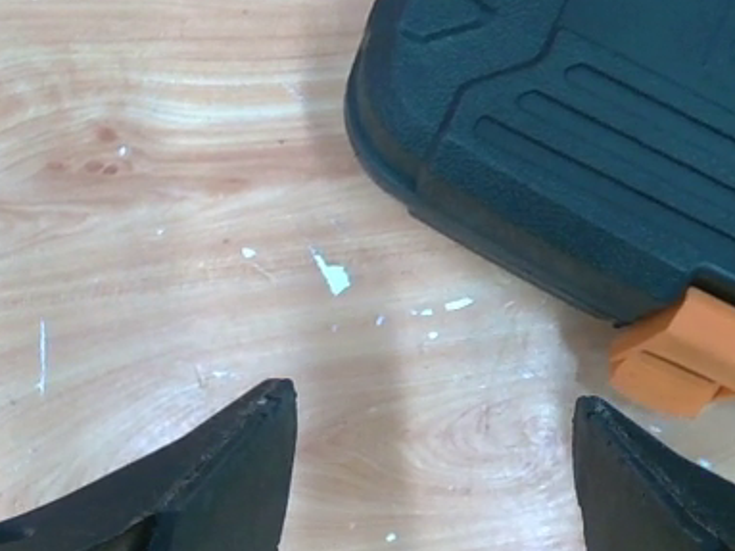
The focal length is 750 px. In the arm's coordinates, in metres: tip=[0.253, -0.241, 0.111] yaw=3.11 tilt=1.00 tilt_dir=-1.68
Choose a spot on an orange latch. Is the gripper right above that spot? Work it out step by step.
Orange latch: at (699, 352)
Spot straight below the gripper: (396, 408)
Error right in the picture ≈ 0.078 m
Error up in the picture ≈ 0.017 m
Picture right, in the arm's axes = (cos(yaw), sin(yaw)) = (cos(3.11), sin(3.11)) = (-1.000, 0.032)
Picture up, in the arm's axes = (-sin(yaw), cos(yaw)) = (-0.032, -1.000)
Move = error right × picture right + error up × picture up = 0.078 × (-1.000, 0.032) + 0.017 × (-0.032, -1.000) = (-0.079, -0.015) m
New position = tip + move = (0.253, -0.241) + (-0.079, -0.015) = (0.174, -0.256) m
Distance to move = √((-0.079)² + (-0.015)²) = 0.080 m
Lined up (within 0.02 m)? 0.080 ≥ 0.02, so no
